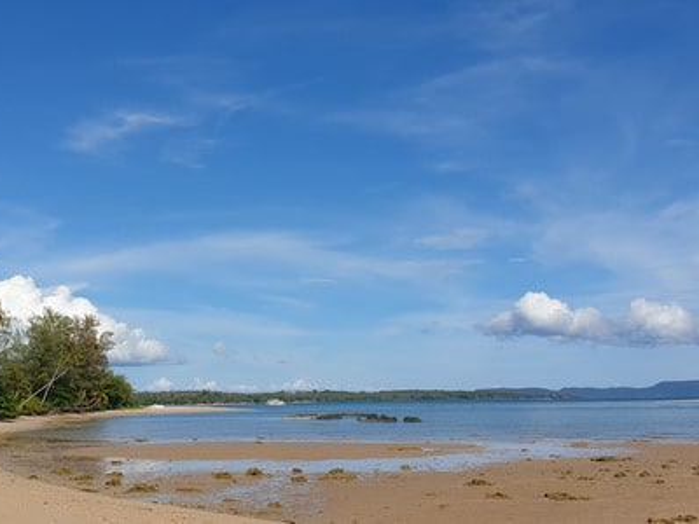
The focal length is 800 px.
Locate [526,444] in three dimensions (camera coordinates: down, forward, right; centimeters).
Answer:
(1144, 5063, 1106)

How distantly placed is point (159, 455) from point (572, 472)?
22536 mm

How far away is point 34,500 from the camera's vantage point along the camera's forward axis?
20.7m

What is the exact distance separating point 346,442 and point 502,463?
20.7 m

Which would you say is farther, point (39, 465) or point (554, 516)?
point (39, 465)

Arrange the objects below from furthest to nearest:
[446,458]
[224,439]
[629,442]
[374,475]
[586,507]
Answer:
[224,439]
[629,442]
[446,458]
[374,475]
[586,507]

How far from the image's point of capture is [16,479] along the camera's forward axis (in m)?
27.7

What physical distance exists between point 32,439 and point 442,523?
152ft

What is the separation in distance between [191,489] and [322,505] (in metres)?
5.78

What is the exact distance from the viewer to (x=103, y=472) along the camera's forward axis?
32.6 metres

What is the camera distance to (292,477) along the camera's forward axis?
30.6 meters

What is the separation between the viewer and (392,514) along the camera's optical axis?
842 inches

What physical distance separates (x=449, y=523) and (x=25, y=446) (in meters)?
37.7

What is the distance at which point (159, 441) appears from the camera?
58264mm

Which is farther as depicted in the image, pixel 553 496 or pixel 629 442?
pixel 629 442

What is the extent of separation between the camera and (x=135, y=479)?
3014 cm

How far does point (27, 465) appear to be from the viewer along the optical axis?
35.3 m

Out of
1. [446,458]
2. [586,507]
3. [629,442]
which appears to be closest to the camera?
[586,507]

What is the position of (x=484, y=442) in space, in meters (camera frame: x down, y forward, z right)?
(11.91, 53.03, 8.87)

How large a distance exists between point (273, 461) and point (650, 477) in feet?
57.8

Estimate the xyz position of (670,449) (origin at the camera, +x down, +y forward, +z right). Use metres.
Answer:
(10.02, 43.57, 17.05)

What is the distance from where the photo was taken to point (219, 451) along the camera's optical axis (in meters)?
46.5

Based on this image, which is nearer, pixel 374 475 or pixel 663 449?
pixel 374 475
